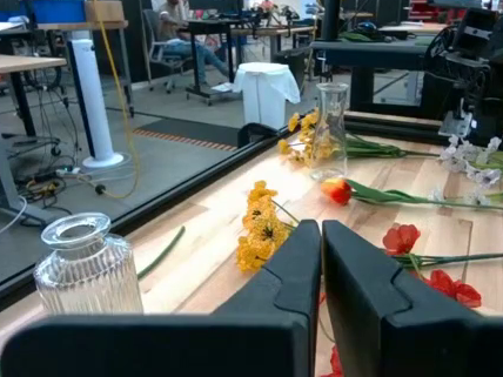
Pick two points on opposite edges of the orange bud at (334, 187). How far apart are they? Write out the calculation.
Physical size ≈ 4.0 cm
Endpoints: (325, 180), (349, 199)
Size in pixels = sqrt((349 - 325)^2 + (199 - 180)^2) = 31 px
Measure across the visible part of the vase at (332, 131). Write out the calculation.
Physical size ≈ 4.4 cm
Endpoints: (315, 131), (344, 132)
Size in pixels = sqrt((344 - 315)^2 + (132 - 131)^2) = 29 px
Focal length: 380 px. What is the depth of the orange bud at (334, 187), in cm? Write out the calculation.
Distance from the camera = focal length * physical size / size in pixels = 380 * 4.0 / 31 = 49.0 cm
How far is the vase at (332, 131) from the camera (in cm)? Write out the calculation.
Distance from the camera = focal length * physical size / size in pixels = 380 * 4.4 / 29 = 57.7 cm
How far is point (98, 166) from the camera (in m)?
2.82
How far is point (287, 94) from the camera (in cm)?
336.0
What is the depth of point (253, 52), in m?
5.02
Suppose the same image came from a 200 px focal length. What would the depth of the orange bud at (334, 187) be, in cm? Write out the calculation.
Distance from the camera = focal length * physical size / size in pixels = 200 * 4.0 / 31 = 25.8 cm
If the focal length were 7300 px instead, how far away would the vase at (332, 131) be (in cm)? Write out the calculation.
Distance from the camera = focal length * physical size / size in pixels = 7300 * 4.4 / 29 = 1107.6 cm
